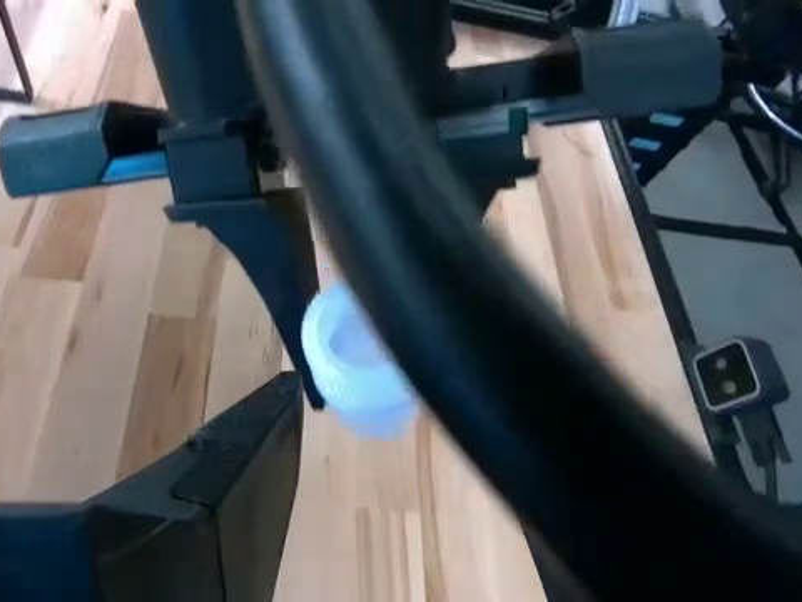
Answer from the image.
distance from camera to the white bottle at <368, 393>?
=> 0.132 meters
Q: lateral offset of the white bottle at <368, 393> from the end effector's fingertips.
=> left: 0.008 meters
